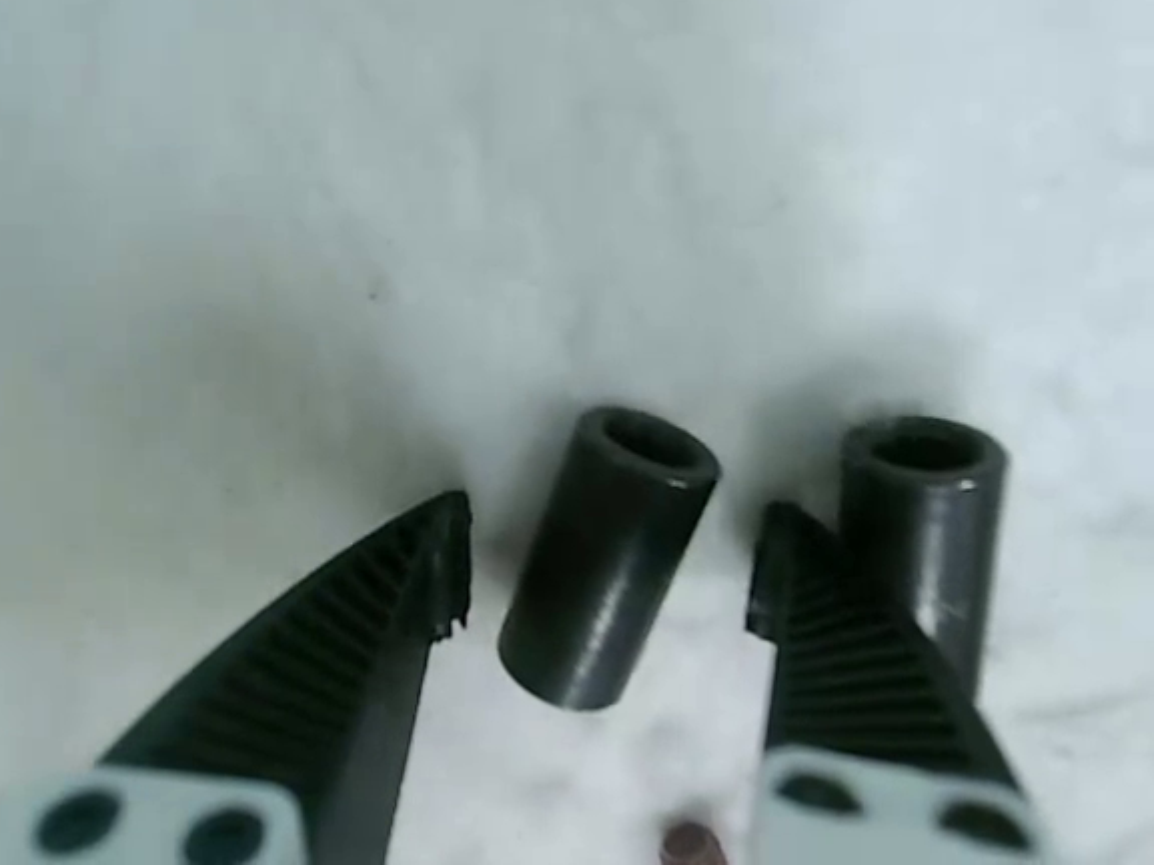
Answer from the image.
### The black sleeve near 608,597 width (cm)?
1.9 centimeters

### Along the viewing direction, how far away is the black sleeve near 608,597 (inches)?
4.5 inches

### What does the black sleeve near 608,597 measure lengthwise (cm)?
4.0 centimeters

